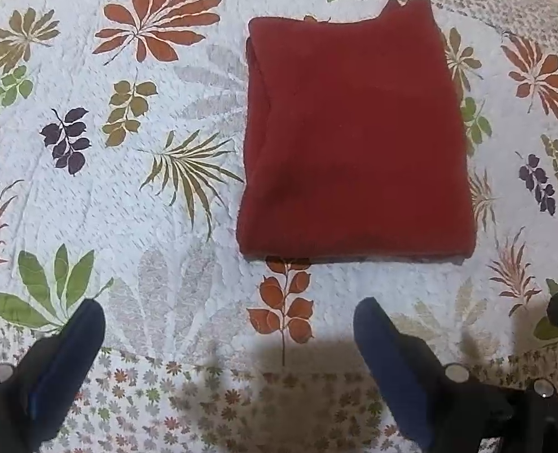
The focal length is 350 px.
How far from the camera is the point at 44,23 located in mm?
336

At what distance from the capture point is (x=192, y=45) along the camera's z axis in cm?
36.0

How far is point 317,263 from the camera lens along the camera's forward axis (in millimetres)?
308

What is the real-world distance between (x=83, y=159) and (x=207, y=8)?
0.260 meters

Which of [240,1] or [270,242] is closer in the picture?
[270,242]

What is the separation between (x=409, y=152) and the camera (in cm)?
29.9

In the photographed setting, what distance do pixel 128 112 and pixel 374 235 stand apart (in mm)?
272

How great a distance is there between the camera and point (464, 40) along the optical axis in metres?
0.391

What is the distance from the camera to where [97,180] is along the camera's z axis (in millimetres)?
294

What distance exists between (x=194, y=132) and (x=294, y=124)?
0.346ft

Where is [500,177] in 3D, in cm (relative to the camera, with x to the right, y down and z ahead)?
(28.1, -5.6, 36.3)

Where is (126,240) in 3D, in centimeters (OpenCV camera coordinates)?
(-13.3, 1.4, 28.1)

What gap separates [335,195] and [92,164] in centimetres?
23.3

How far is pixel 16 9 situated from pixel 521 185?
30.19 inches

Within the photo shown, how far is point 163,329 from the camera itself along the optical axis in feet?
0.868

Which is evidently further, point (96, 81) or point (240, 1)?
point (240, 1)

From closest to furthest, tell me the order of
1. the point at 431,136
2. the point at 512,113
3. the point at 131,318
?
the point at 131,318 → the point at 431,136 → the point at 512,113

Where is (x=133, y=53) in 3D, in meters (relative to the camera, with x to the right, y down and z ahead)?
(-0.168, -0.207, 0.346)

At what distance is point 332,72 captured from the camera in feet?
1.028

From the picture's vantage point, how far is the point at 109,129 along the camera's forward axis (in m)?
0.314

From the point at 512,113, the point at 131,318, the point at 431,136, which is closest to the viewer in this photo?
the point at 131,318

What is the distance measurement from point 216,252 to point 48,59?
33.4 centimetres
